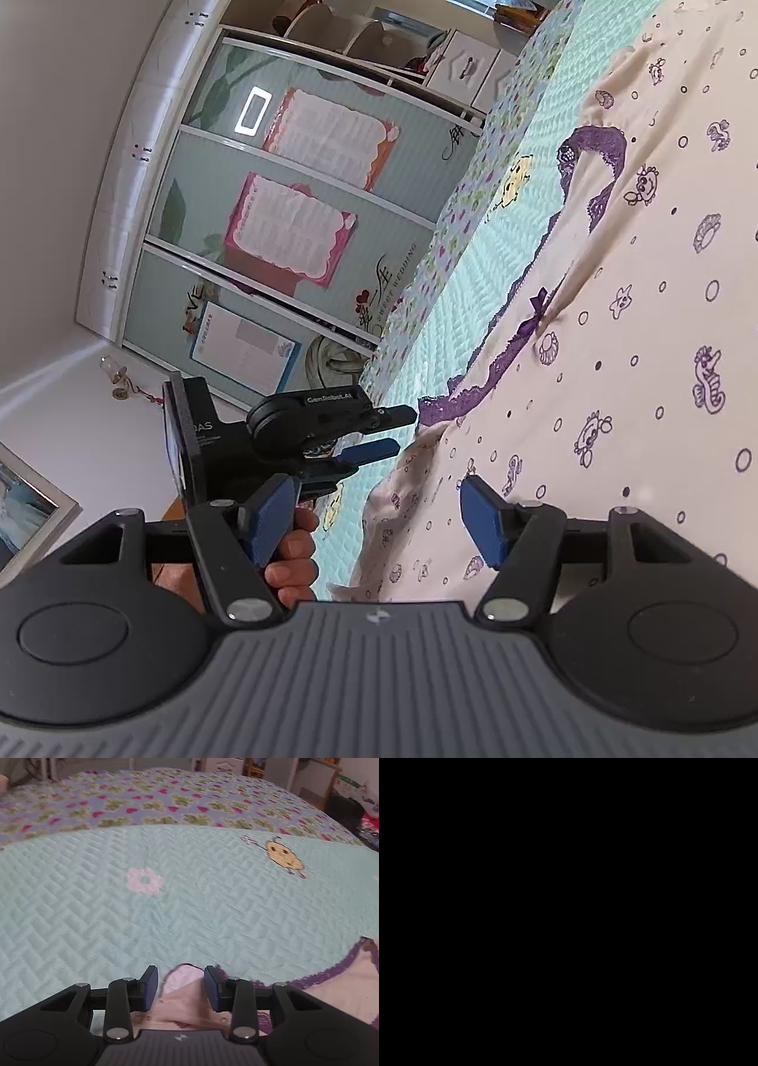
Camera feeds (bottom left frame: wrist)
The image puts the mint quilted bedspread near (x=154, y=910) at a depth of 8.8 inches.
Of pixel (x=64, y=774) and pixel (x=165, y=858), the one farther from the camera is pixel (x=64, y=774).
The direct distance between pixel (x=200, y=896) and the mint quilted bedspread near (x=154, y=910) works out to 2.3 inches.
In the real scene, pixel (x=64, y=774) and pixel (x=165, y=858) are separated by 69.0 inches, point to point.
